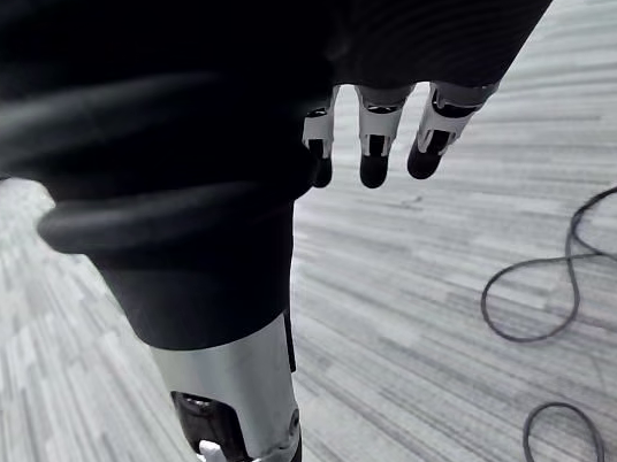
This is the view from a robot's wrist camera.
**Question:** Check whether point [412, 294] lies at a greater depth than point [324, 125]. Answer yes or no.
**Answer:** Yes

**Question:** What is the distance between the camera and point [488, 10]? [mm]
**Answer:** 70 mm

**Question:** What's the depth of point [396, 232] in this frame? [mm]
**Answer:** 775 mm

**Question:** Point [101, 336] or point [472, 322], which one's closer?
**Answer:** Point [472, 322]

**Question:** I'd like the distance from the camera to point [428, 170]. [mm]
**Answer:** 188 mm

